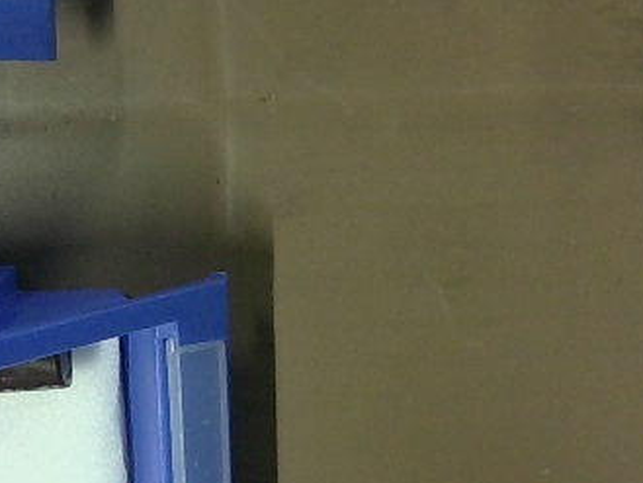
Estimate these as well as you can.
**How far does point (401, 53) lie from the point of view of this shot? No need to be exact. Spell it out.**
four hundred thirty millimetres

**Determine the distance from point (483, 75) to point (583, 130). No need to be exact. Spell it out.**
fifty-six millimetres

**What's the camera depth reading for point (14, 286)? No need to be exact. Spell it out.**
four hundred twenty-eight millimetres

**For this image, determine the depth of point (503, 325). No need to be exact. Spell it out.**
four hundred sixty-three millimetres

